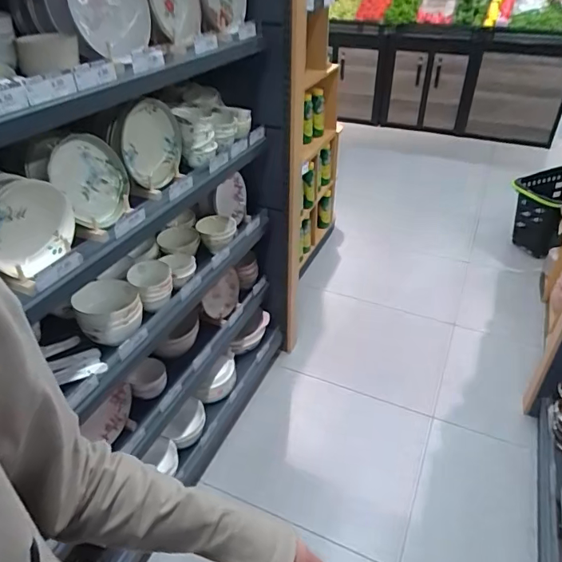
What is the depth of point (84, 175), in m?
0.98
